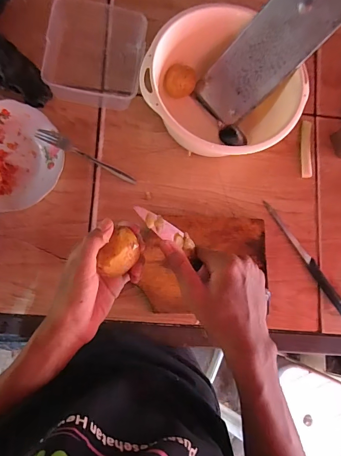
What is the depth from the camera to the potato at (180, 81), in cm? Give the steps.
Edge pixels: (180, 63), (180, 99)
Real size across the view ≈ 6.1 cm
Size in pixels = 99 - 63 = 36 px
Focal length ≈ 340 px
Depth = focal length × real size / size in pixels = 340 × 6.1 / 36 = 57.6 cm
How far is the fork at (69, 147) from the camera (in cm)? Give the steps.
Edge pixels: (35, 133), (135, 181)
Real size across the view ≈ 18.9 cm
Size in pixels = √((135 - 35)² + (181 - 133)²) = 111 px
Depth = focal length × real size / size in pixels = 340 × 18.9 / 111 = 57.9 cm
